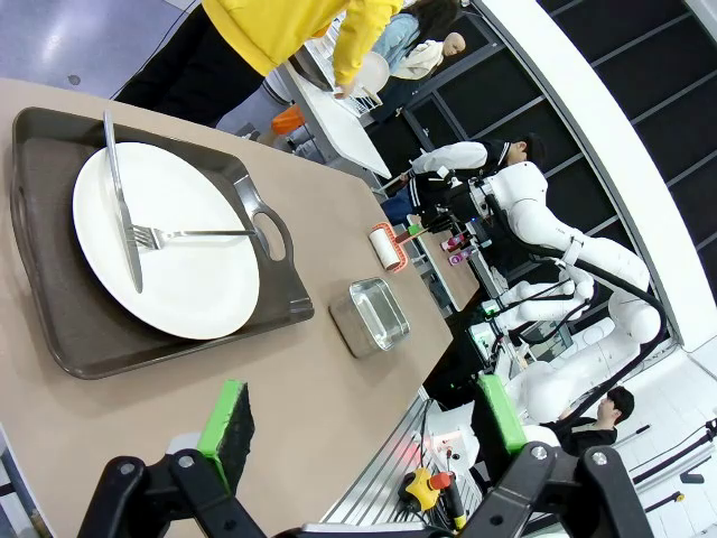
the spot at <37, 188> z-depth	0.30 m
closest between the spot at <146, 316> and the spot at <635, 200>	the spot at <146, 316>
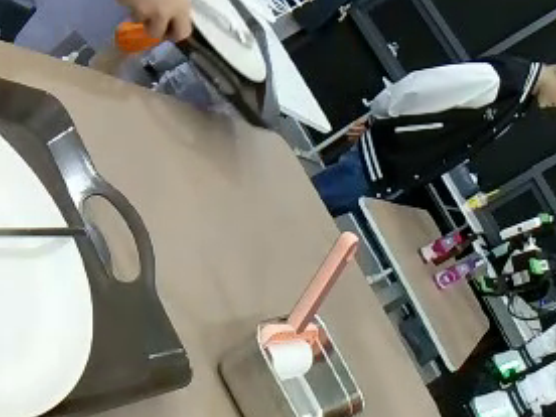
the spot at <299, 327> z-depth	0.70 m
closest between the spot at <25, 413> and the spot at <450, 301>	the spot at <25, 413>
